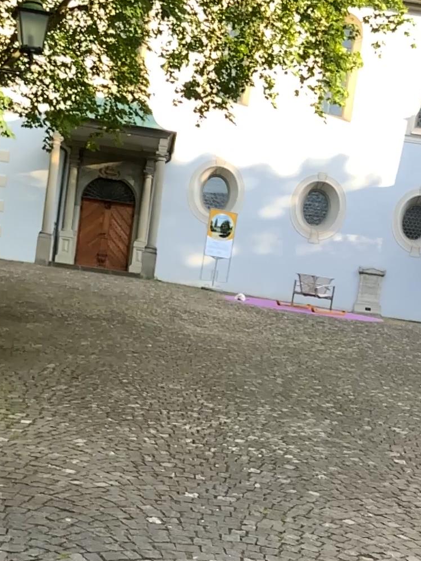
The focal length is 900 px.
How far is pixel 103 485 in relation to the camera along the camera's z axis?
4468 mm

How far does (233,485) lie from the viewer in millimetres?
4812

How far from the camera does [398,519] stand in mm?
4593

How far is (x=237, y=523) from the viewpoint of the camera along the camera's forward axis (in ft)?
13.5

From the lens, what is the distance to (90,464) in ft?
15.8
